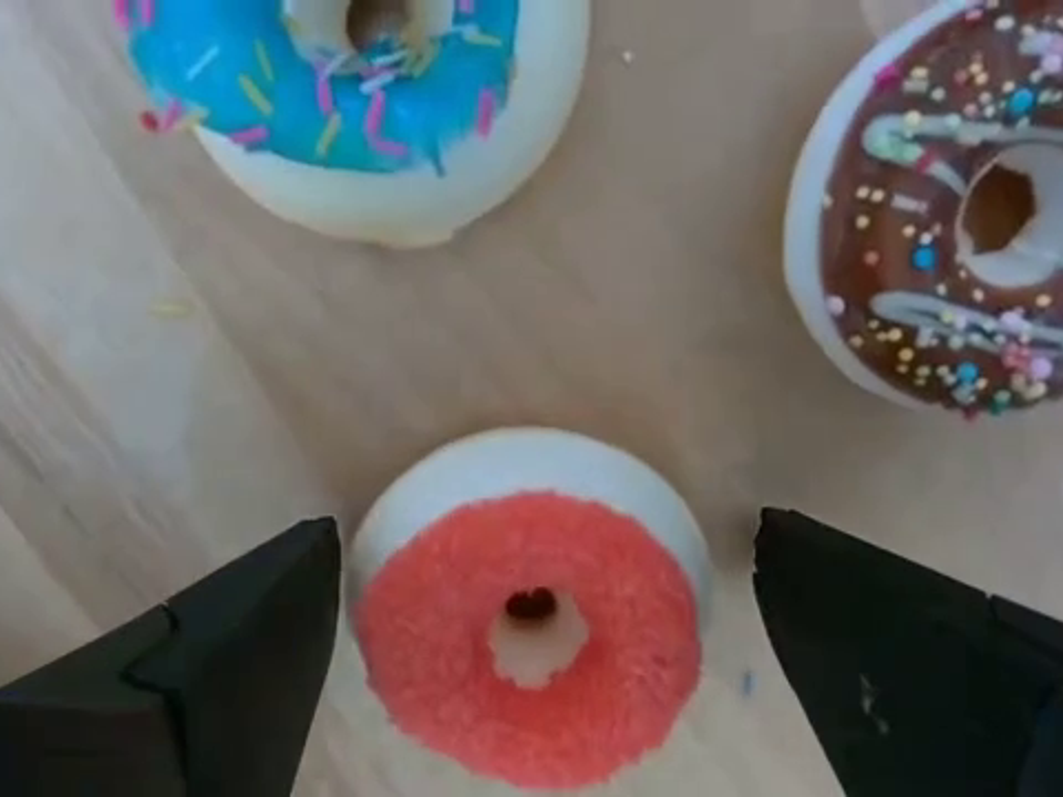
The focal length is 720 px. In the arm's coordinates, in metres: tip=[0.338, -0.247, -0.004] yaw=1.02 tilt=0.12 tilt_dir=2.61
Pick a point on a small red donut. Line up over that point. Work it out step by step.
Small red donut: pixel (532, 643)
Going straight down, the gripper lands at: (541, 530)
Gap right in the image ≈ -0.002 m
Gap up in the image ≈ -0.007 m
Image right, in the arm's axes = (cos(yaw), sin(yaw)) = (cos(1.02), sin(1.02)) = (0.523, 0.852)
Image up, in the arm's axes = (-sin(yaw), cos(yaw)) = (-0.852, 0.523)
Move = gap right × image right + gap up × image up = -0.002 × (0.523, 0.852) + (-0.007) × (-0.852, 0.523) = (0.005, -0.005) m
Goal = tip + move = (0.338, -0.247) + (0.005, -0.005) = (0.343, -0.252) m
Distance to move = √(0.005² + (-0.005)²) = 0.007 m
Already lined up (within 0.02 m)? 0.007 < 0.02, so yes
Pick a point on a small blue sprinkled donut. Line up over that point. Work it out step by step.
Small blue sprinkled donut: pixel (359, 89)
Going straight down, the gripper lands at: (541, 530)
Gap right in the image ≈ -0.022 m
Gap up in the image ≈ 0.059 m
Image right, in the arm's axes = (cos(yaw), sin(yaw)) = (cos(1.02), sin(1.02)) = (0.523, 0.852)
Image up, in the arm's axes = (-sin(yaw), cos(yaw)) = (-0.852, 0.523)
Move = gap right × image right + gap up × image up = -0.022 × (0.523, 0.852) + 0.059 × (-0.852, 0.523) = (-0.062, 0.012) m
Goal = tip + move = (0.338, -0.247) + (-0.062, 0.012) = (0.276, -0.235) m
Distance to move = √((-0.062)² + 0.012²) = 0.063 m
Already lined up (within 0.02 m)? 0.063 ≥ 0.02, so no
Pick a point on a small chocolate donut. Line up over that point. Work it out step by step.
Small chocolate donut: pixel (991, 200)
Going straight down, the gripper lands at: (541, 530)
Gap right in the image ≈ 0.054 m
Gap up in the image ≈ 0.048 m
Image right, in the arm's axes = (cos(yaw), sin(yaw)) = (cos(1.02), sin(1.02)) = (0.523, 0.852)
Image up, in the arm's axes = (-sin(yaw), cos(yaw)) = (-0.852, 0.523)
Move = gap right × image right + gap up × image up = 0.054 × (0.523, 0.852) + 0.048 × (-0.852, 0.523) = (-0.013, 0.071) m
Goal = tip + move = (0.338, -0.247) + (-0.013, 0.071) = (0.325, -0.176) m
Distance to move = √((-0.013)² + 0.071²) = 0.072 m
Already lined up (within 0.02 m)? 0.072 ≥ 0.02, so no
